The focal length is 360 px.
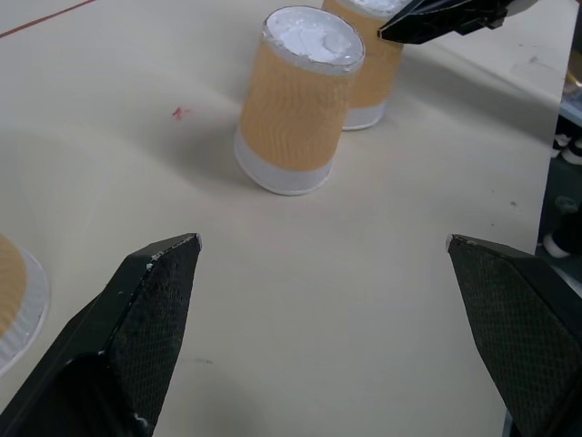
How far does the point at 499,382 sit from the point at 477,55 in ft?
1.33

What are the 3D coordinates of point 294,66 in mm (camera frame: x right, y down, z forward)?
(1, -72, 168)

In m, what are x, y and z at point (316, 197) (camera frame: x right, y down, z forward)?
(0.016, -0.014, 0.232)

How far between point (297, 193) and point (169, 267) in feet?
0.50

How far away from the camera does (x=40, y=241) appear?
0.18 m

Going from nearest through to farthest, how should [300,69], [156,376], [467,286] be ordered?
[156,376], [467,286], [300,69]

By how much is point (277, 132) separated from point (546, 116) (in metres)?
0.31

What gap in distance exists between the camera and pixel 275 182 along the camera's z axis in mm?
217

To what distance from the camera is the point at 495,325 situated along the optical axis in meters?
0.08

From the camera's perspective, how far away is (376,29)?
0.21 meters

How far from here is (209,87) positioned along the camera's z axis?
0.864 ft

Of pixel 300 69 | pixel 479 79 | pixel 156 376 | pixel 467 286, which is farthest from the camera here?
pixel 479 79

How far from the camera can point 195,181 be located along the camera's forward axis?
21.8 centimetres

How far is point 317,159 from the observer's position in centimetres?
21.0

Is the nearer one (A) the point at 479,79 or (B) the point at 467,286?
(B) the point at 467,286

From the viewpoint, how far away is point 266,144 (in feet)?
0.65

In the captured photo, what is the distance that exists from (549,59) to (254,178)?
1.365 feet

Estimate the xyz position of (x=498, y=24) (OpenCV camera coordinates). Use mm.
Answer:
(132, -124, 226)

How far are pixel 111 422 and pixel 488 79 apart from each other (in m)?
0.42

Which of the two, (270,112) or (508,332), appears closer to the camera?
(508,332)

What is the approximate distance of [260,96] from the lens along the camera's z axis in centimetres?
18.7

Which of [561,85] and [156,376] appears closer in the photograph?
[156,376]

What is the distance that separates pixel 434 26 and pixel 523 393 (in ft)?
0.69
